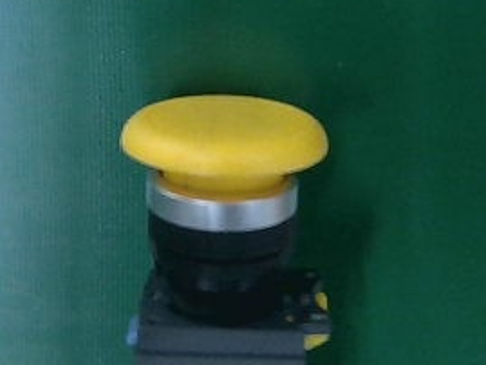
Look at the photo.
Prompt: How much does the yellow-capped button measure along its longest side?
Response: about 0.040m

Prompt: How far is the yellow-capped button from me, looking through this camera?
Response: about 0.153m

